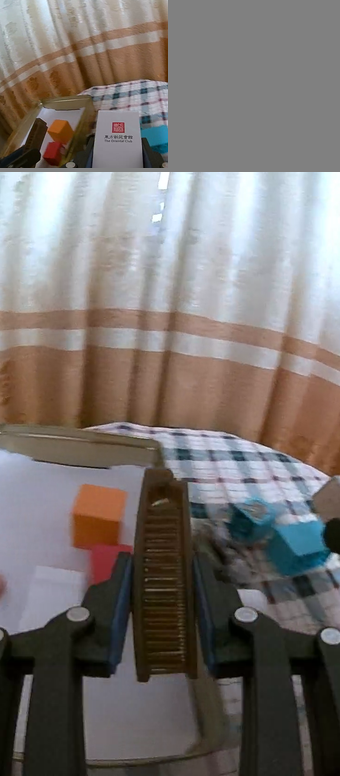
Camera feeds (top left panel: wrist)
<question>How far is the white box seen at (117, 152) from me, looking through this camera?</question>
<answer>8.5 cm</answer>
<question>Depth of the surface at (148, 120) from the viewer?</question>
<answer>23.2 cm</answer>
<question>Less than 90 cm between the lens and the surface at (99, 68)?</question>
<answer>yep</answer>
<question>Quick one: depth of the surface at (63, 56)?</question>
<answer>59.0 cm</answer>
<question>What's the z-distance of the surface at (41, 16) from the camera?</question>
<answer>50.0 cm</answer>
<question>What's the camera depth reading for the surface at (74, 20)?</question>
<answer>43.4 cm</answer>
